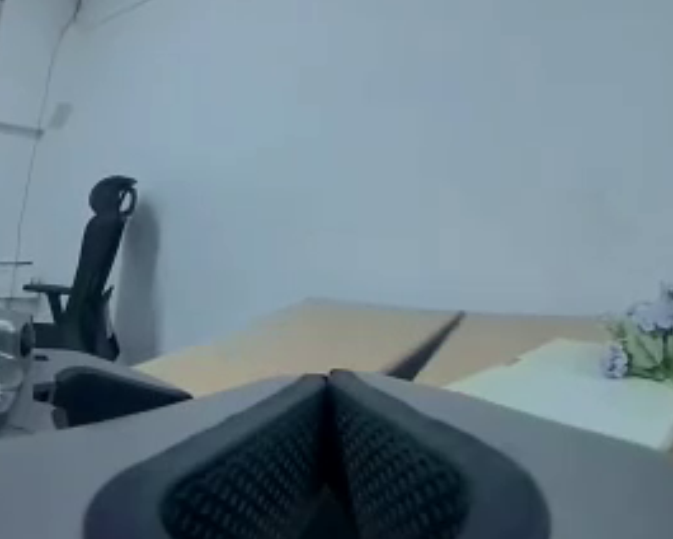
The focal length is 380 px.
**Report the depth value at the spot at (54, 331).**
132 centimeters.

**How much extra depth does the spot at (79, 21) have over the spot at (227, 166)?**
37 centimeters.

**Find the depth of the spot at (26, 146).**
175 centimeters.

**What is the distance between the camera and the spot at (608, 153)?**
87 centimeters.

